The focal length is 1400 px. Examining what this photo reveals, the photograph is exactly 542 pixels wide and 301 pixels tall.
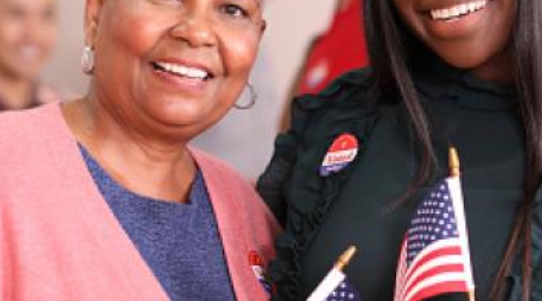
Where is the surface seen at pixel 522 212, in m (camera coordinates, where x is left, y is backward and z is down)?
(-0.30, -1.68, 0.07)

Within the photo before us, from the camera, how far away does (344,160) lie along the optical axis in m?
1.86

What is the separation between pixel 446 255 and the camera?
1.60 m

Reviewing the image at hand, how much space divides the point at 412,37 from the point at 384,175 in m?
0.20

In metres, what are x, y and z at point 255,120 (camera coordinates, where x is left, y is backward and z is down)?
(0.04, -3.99, -0.09)

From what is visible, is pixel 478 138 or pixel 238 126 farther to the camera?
pixel 238 126

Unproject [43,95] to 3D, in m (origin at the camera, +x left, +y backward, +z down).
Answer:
(0.74, -4.57, -0.18)

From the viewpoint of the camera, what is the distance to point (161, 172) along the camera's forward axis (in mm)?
1823

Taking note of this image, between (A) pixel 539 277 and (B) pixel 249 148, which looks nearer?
(A) pixel 539 277

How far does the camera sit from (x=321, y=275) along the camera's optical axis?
1.80m

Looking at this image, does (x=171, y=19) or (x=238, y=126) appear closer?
(x=171, y=19)

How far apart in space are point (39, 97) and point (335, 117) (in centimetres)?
274

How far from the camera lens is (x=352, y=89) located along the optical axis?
1989 millimetres

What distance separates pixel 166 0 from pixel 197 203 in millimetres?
282

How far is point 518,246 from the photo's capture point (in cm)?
166

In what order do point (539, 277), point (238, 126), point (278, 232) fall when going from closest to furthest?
point (539, 277)
point (278, 232)
point (238, 126)

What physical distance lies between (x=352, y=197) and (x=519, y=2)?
339mm

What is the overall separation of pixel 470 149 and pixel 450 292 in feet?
0.65

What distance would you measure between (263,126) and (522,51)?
7.69 feet

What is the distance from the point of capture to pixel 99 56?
1790 mm

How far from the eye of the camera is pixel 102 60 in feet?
5.83

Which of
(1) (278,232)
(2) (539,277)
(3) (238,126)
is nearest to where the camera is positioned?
(2) (539,277)

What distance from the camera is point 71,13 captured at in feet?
18.2
